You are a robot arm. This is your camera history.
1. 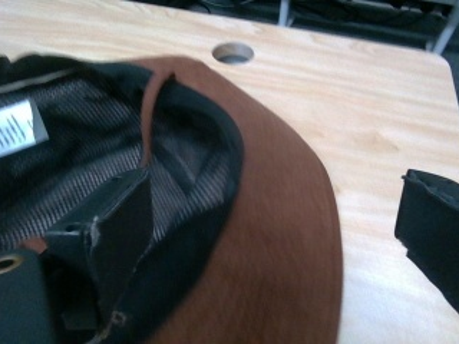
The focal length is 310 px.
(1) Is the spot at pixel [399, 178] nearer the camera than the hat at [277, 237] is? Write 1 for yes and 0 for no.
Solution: 0
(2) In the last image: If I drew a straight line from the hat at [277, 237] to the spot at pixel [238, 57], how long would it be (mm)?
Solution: approx 237 millimetres
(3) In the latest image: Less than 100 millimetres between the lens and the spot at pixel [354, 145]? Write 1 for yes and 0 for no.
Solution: 0
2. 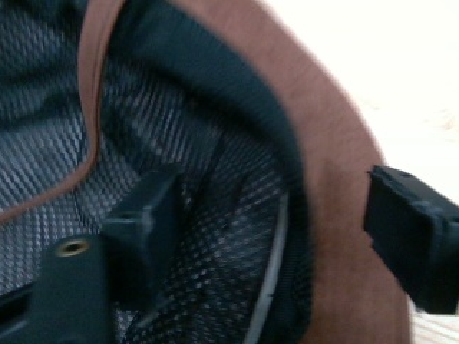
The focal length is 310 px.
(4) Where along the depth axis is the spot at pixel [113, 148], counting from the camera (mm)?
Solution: It's about 135 millimetres away.
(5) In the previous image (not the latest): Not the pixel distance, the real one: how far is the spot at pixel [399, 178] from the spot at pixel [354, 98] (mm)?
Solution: About 106 millimetres, straight-line.
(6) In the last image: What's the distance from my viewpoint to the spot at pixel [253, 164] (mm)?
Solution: 128 millimetres or so.
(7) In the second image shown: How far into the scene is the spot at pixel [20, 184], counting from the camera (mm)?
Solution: The depth is 119 millimetres.
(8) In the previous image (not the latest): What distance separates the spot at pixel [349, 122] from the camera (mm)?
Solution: 292 millimetres or so.
